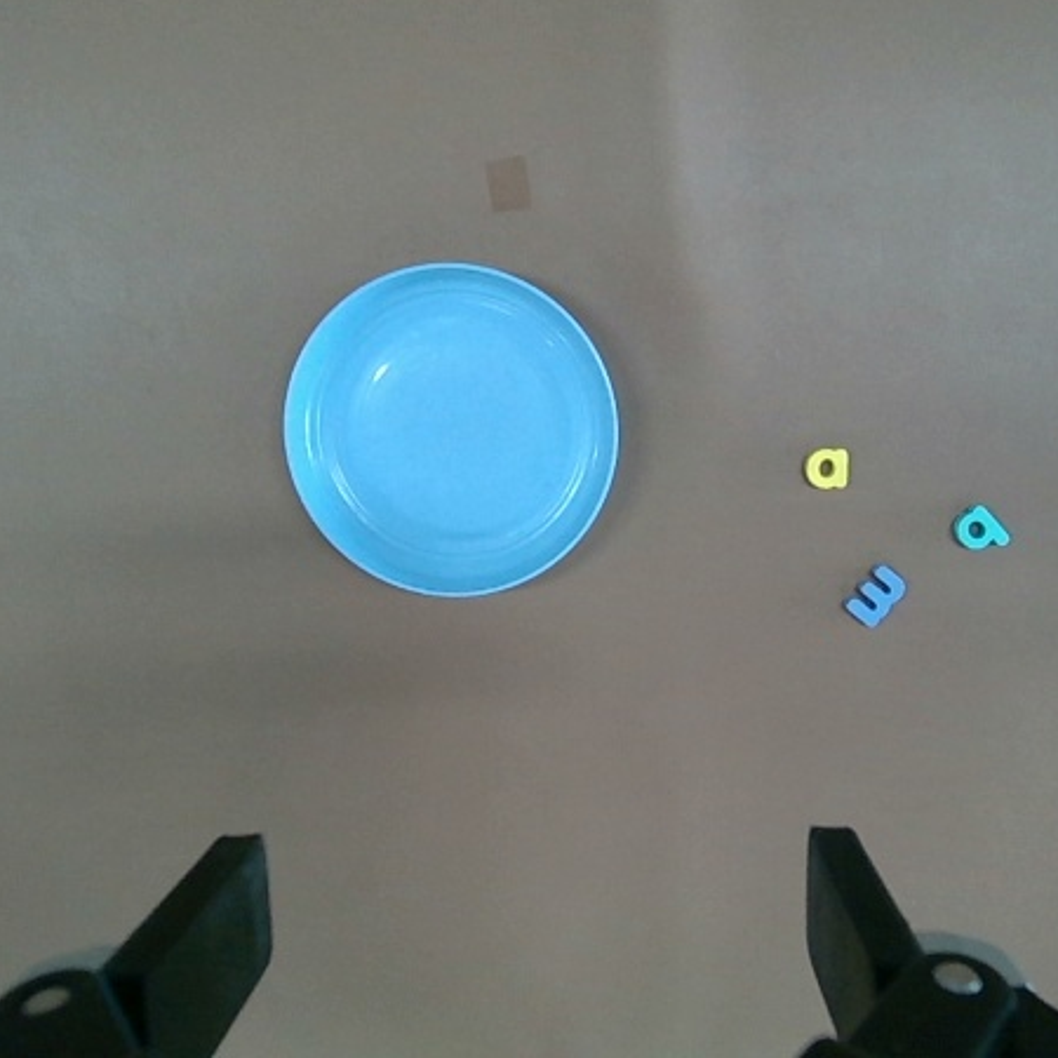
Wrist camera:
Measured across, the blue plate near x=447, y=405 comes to 197mm.
